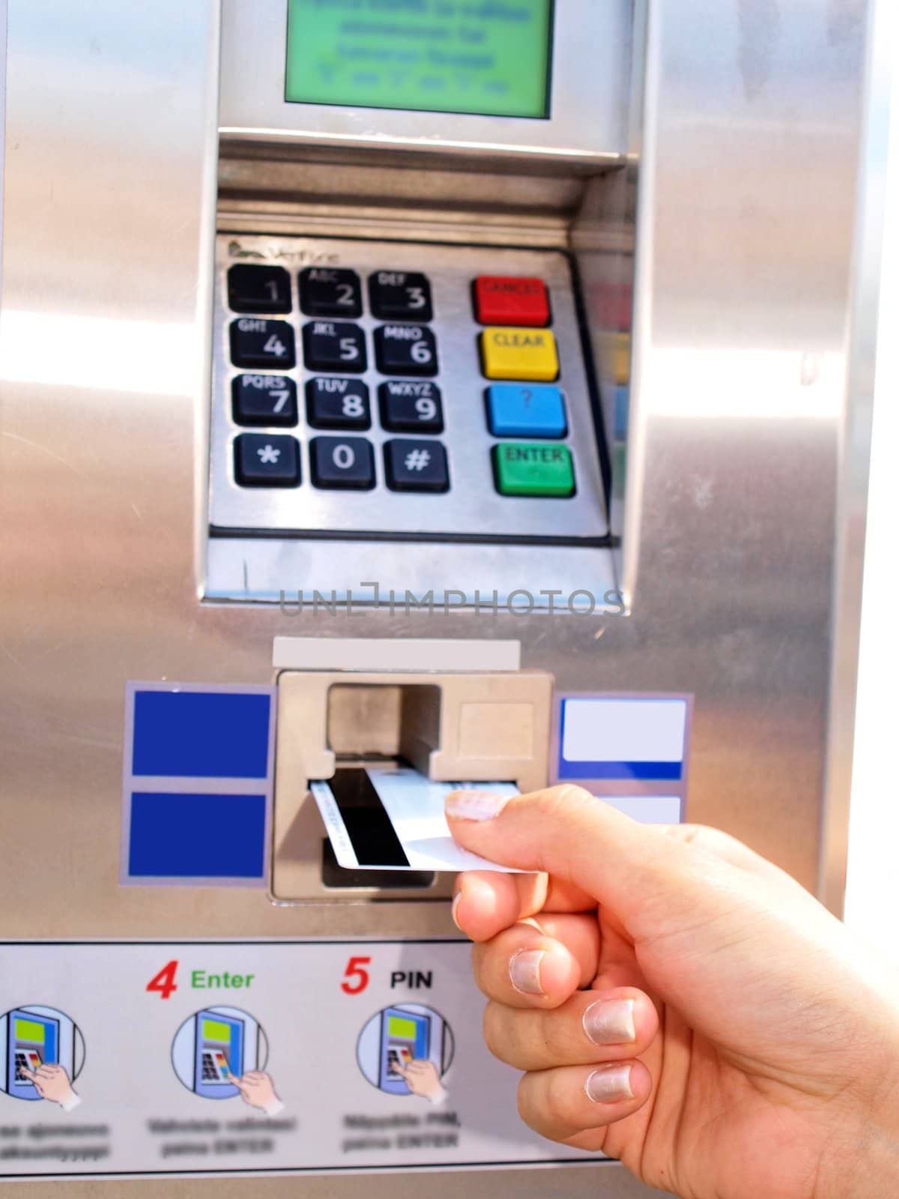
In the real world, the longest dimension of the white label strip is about 2.7 inches.
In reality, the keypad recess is 4.5 inches wide.
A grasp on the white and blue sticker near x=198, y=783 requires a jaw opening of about 1.6 inches.
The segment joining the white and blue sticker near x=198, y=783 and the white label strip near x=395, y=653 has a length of 2.6 inches.
